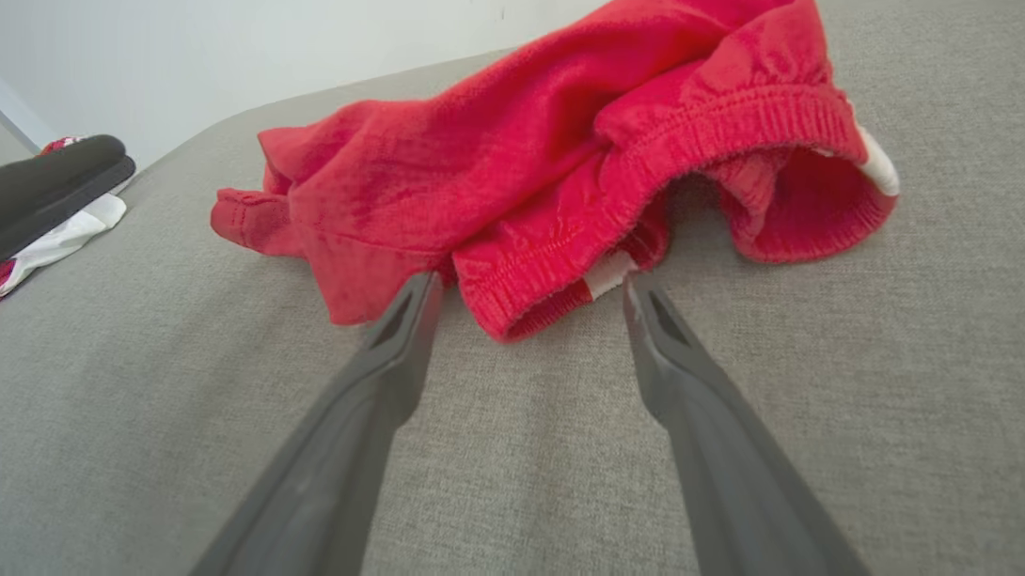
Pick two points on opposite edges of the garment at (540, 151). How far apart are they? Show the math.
Physical size ≈ 8.4 cm
Edge pixels: (514, 53), (582, 303)
Size in the image = √((582 − 514)² + (303 − 53)²) = 259 px
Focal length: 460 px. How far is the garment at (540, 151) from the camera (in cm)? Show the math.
Distance = focal length × physical size ÷ size in the image = 460 × 8.4 ÷ 259 = 14.9 cm
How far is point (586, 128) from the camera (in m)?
0.144
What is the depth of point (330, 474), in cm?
6.4
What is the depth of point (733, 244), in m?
0.163
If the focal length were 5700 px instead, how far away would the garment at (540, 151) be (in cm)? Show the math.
Distance = focal length × physical size ÷ size in the image = 5700 × 8.4 ÷ 259 = 184.9 cm
